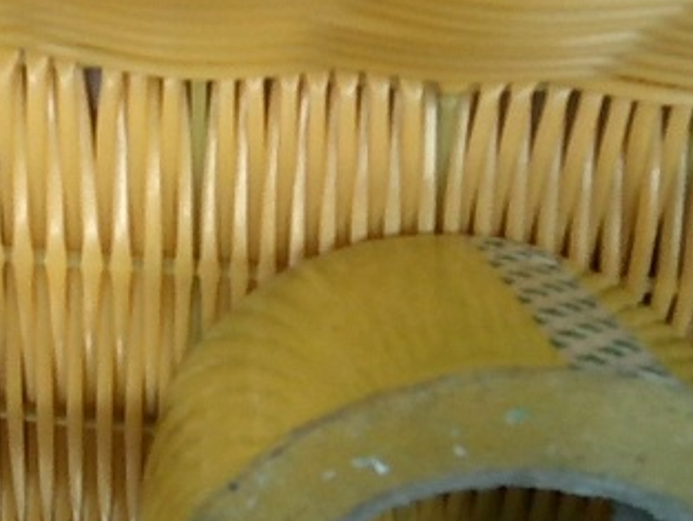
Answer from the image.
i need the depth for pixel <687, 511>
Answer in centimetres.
11.9cm
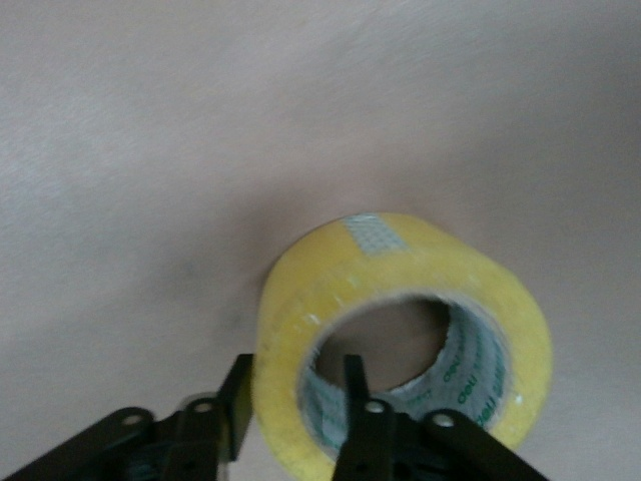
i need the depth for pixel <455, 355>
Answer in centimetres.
17.2cm
